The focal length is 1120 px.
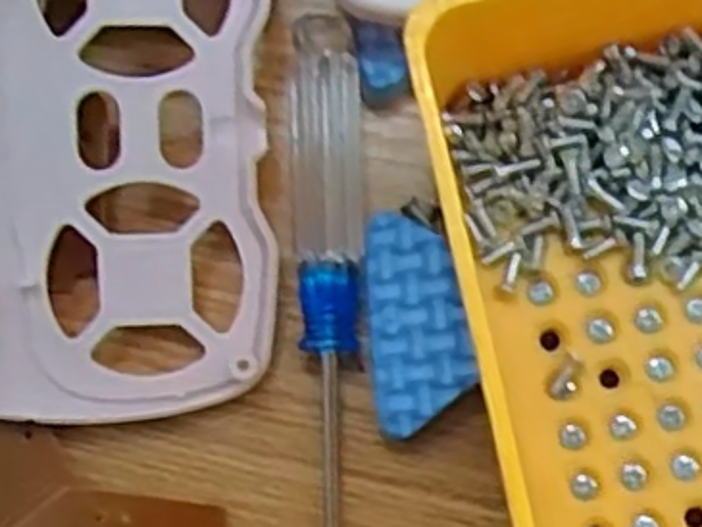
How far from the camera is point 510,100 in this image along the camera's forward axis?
160 mm

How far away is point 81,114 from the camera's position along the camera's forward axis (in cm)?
17.4

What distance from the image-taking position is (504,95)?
0.16 meters

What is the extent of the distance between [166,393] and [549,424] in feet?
0.20

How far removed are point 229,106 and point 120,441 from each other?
0.06 m

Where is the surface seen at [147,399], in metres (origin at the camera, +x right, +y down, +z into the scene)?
(-0.032, 0.021, 0.176)

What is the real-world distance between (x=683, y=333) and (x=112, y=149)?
0.09m

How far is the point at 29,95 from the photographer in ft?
0.56

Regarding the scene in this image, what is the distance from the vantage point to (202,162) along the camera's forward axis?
6.92 inches

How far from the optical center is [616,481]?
6.07 inches

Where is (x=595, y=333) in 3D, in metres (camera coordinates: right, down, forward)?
(0.035, 0.010, 0.159)

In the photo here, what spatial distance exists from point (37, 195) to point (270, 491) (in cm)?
5.9

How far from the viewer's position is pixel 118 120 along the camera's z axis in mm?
175

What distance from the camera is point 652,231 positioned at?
15.8 centimetres

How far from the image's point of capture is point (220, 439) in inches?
7.04

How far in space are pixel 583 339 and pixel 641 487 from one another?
2.2cm

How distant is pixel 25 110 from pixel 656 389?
10.2 cm

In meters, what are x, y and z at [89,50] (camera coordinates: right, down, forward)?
(-0.040, -0.033, 0.174)
